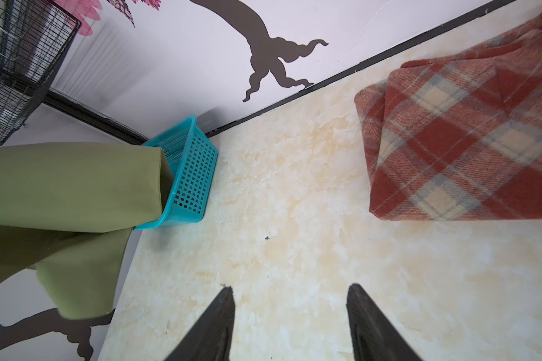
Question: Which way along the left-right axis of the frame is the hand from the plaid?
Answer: left

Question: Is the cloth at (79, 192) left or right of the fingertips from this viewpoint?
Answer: left

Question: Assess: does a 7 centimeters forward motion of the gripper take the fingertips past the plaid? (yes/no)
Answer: No

